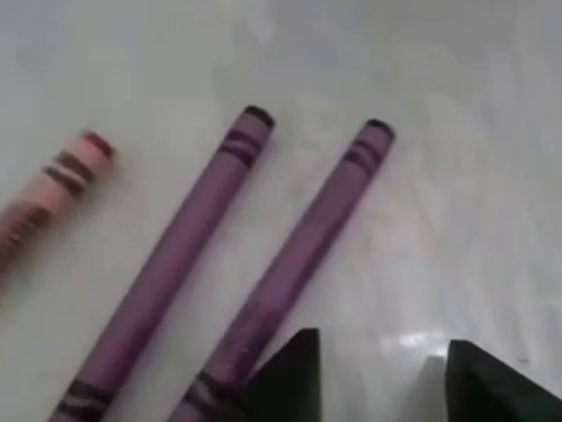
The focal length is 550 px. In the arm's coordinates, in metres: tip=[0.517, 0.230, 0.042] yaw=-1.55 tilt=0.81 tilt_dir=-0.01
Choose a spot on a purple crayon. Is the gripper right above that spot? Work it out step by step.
Purple crayon: at (225, 372)
Going straight down, the gripper lands at: (379, 374)
Error right in the image ≈ -0.032 m
Error up in the image ≈ 0.000 m
Image right, in the arm's axes = (cos(yaw), sin(yaw)) = (cos(-1.55), sin(-1.55)) = (0.021, -1.000)
Image up, in the arm's axes = (-sin(yaw), cos(yaw)) = (1.000, 0.021)
Move = error right · image right + error up · image up = -0.032 · (0.021, -1.000) + 0.000 · (1.000, 0.021) = (-0.001, 0.032) m
Goal = tip + move = (0.517, 0.230) + (-0.001, 0.032) = (0.516, 0.262) m
Distance to move = √((-0.001)² + 0.032²) = 0.032 m
Lined up (within 0.02 m)? 0.032 ≥ 0.02, so no
